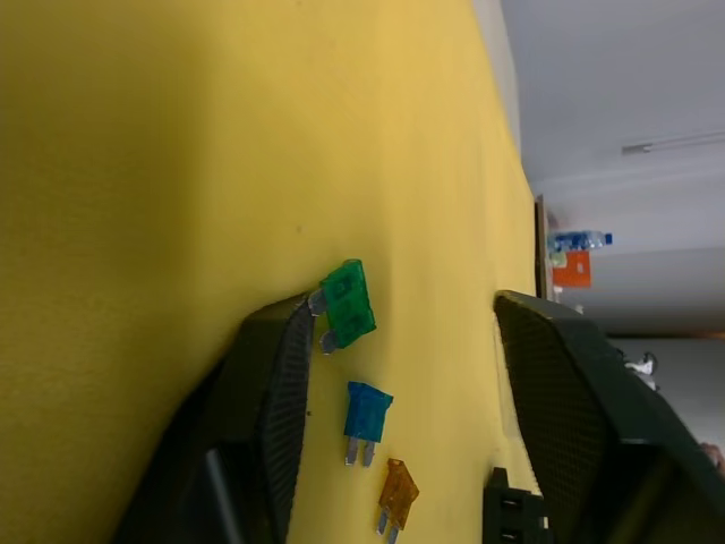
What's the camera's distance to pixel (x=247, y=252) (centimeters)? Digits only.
8.6
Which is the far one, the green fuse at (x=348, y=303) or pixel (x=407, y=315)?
pixel (x=407, y=315)
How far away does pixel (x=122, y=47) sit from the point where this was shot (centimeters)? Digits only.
6.6
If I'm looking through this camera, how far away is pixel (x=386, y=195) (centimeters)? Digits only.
14.7
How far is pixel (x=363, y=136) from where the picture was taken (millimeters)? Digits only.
134
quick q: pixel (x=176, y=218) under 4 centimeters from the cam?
No
